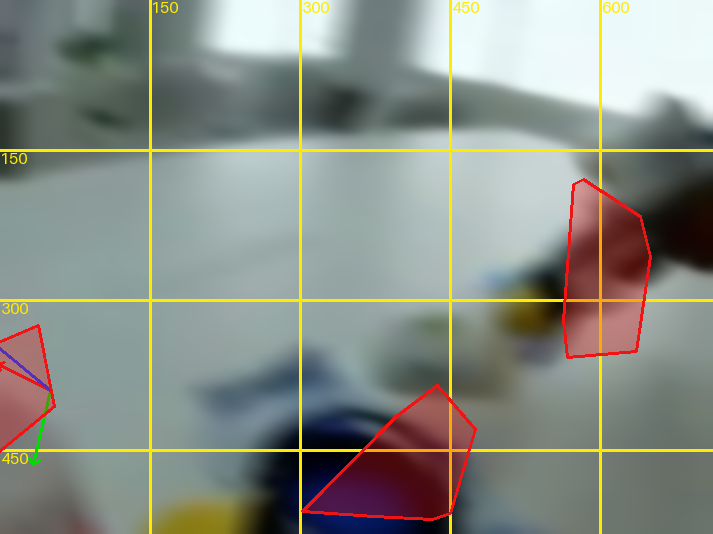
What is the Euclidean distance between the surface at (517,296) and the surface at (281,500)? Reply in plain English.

Approximately 20.2 cm.

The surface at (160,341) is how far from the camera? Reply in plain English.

Roughly 42.4 cm.

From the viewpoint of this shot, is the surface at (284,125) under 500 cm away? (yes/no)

Yes.

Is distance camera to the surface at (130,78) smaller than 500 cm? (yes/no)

Yes.

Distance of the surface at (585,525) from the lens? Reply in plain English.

The camera is 25.7 cm from the surface at (585,525).

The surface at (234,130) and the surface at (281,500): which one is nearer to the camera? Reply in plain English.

The surface at (281,500) is closer to the camera.

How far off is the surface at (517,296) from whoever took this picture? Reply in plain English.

Estimated at 34.3 cm.

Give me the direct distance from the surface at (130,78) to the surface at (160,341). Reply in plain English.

About 235.6 cm apart.

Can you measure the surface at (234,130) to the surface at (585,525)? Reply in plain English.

I'd say 267.9 cm.

